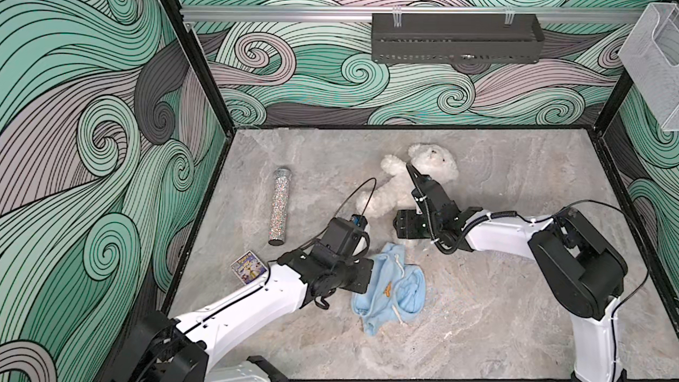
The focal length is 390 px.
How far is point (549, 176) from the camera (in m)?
1.118
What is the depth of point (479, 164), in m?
1.147
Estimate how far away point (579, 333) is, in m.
0.598
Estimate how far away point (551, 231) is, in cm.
56.8
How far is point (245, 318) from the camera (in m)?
0.491
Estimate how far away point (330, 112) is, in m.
1.234
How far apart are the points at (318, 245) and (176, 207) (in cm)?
53.3
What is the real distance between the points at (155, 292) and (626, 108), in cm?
134.0
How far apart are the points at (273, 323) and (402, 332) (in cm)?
28.3
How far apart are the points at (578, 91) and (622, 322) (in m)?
0.653
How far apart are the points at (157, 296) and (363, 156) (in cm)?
61.6
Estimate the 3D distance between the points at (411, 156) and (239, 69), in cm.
55.3
